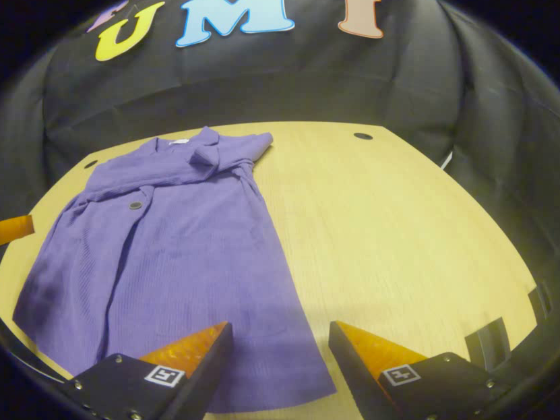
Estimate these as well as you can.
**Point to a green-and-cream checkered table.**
No green-and-cream checkered table in view.

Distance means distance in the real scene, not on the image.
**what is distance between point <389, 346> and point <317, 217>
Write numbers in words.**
Twenty-one centimetres.

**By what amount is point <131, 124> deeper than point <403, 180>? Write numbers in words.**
Twenty-two centimetres.

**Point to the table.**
<406, 249>

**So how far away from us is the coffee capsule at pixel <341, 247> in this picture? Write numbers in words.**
Can't see any coffee capsule.

